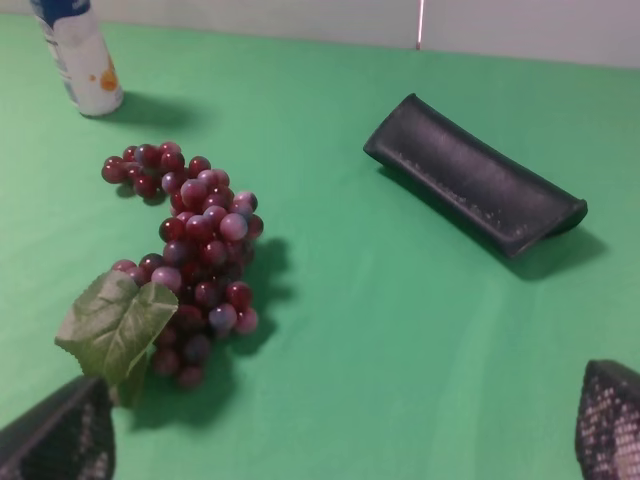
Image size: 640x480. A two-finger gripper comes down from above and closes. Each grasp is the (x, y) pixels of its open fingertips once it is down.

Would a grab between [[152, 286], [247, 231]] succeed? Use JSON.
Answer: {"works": false, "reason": "too_narrow"}

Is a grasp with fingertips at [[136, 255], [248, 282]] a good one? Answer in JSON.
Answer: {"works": true}

